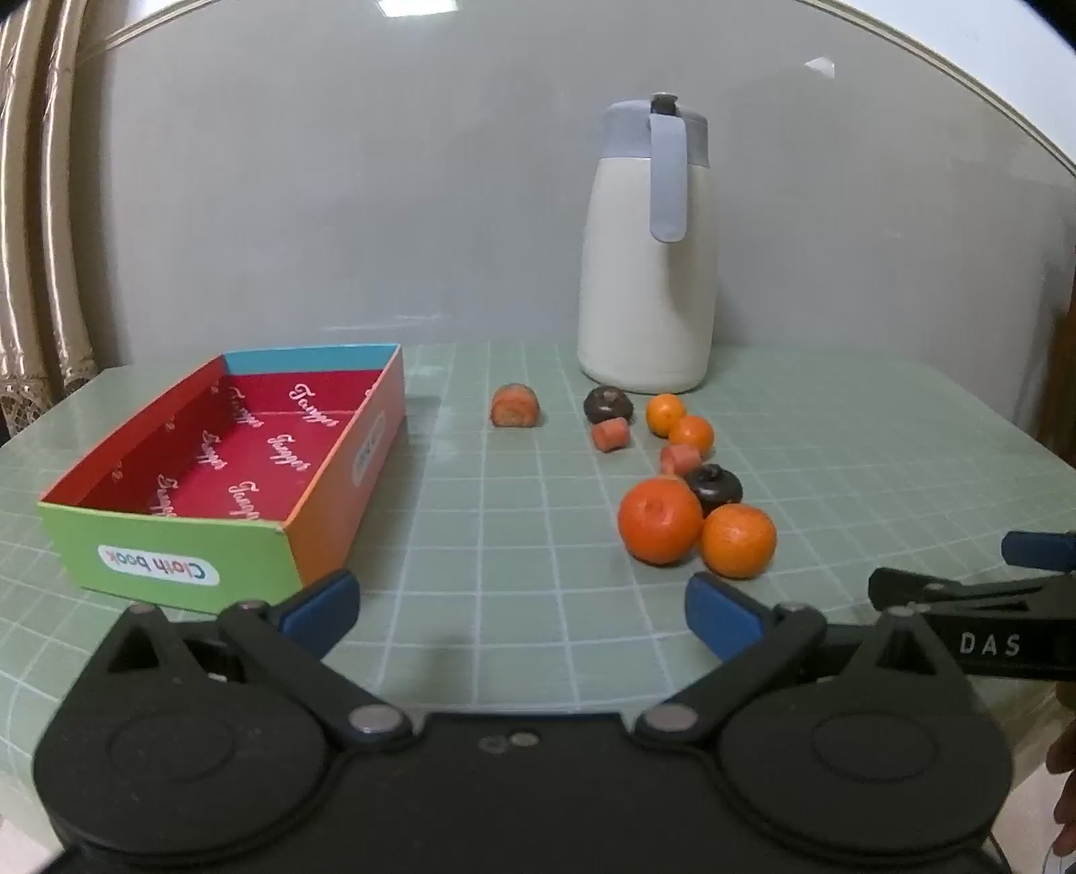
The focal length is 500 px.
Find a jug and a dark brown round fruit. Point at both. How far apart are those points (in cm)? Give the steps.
Jug: at (647, 286), depth ≈ 38.7 cm
Dark brown round fruit: at (606, 402), depth ≈ 37.2 cm
Gap in the image plane ≈ 10.7 cm
Depth gap = 38.7 - 37.2 = 1.5 cm
Straight-line distance = √(gap in the image plane² + depth gap²) = √(10.7² + 1.5²) = 10.8 cm
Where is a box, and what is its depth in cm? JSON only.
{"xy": [233, 489], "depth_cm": 28.4}
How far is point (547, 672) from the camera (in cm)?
18.0
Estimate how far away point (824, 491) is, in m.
0.297
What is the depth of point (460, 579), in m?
0.230
